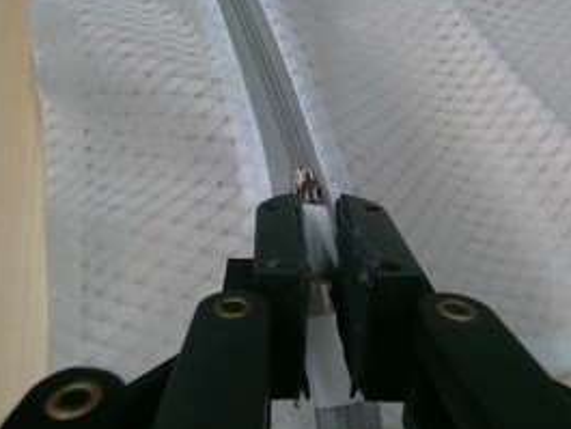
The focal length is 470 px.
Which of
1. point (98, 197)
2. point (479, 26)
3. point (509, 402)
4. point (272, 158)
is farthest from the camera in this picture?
point (479, 26)

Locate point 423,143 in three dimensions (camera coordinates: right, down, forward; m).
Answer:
(0.050, -0.026, 0.172)

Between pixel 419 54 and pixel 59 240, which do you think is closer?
pixel 59 240

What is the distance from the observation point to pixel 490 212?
16.3 centimetres

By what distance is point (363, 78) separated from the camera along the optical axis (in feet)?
0.577

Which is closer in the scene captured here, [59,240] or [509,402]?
[509,402]

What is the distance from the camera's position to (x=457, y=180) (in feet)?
0.549

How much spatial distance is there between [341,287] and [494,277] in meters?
0.077

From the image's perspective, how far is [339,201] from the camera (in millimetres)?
99

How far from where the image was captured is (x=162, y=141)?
0.494 ft

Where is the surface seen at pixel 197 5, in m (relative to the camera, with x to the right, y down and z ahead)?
(-0.033, -0.079, 0.172)

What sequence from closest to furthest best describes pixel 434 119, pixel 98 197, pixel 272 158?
pixel 272 158
pixel 98 197
pixel 434 119

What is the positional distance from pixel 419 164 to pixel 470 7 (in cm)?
9.3

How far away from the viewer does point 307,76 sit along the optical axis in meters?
0.139

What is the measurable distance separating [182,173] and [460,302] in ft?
0.310

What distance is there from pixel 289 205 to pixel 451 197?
0.085 metres

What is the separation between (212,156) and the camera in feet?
0.448

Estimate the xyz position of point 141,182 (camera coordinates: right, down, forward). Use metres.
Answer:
(-0.046, -0.010, 0.149)

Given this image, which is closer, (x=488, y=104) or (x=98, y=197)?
(x=98, y=197)

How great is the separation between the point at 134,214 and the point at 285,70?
0.064 metres

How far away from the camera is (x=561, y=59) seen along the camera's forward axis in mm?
194

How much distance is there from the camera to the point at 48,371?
5.50 inches

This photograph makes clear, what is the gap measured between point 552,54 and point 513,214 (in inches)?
3.20
